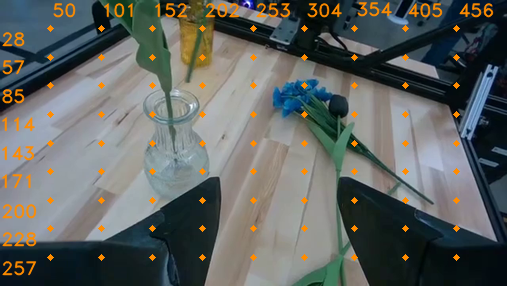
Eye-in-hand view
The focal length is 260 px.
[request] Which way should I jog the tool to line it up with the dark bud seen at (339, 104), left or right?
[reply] With respect to the fingers, the dark bud seen at (339, 104) is located on the right.
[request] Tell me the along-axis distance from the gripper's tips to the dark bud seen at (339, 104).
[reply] To be level with the dark bud seen at (339, 104), the gripper must still advance 35.3 cm.
